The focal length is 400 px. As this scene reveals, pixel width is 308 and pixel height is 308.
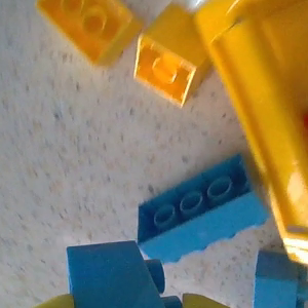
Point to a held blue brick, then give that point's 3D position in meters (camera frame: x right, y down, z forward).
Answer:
[114,281], at (-0.009, 0.030, 0.091)

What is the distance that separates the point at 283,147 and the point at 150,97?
0.083 meters

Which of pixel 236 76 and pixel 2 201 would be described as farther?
pixel 2 201

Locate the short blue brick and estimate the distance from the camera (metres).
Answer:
(279, 288), 0.190 metres

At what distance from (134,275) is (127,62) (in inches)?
6.00

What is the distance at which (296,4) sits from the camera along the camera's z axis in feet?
0.616

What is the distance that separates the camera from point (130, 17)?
7.77 inches

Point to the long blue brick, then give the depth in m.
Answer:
[200,210], 0.198 m

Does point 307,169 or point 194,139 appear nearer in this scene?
point 307,169

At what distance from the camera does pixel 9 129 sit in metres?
0.253

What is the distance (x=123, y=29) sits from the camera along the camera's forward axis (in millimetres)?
198

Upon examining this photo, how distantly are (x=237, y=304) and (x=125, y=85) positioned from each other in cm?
13.8

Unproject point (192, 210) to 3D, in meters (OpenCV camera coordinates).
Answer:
(0.019, 0.027, 0.198)

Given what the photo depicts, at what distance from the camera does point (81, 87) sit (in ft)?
0.769

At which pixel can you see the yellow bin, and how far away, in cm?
[257,114], 17.2 cm

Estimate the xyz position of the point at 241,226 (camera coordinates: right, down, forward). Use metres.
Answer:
(0.041, 0.034, 0.190)

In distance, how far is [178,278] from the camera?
0.235m

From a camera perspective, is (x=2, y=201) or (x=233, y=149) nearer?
(x=233, y=149)

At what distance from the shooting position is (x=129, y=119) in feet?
0.751

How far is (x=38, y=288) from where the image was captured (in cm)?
26.6

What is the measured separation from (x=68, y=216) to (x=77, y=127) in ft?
0.186
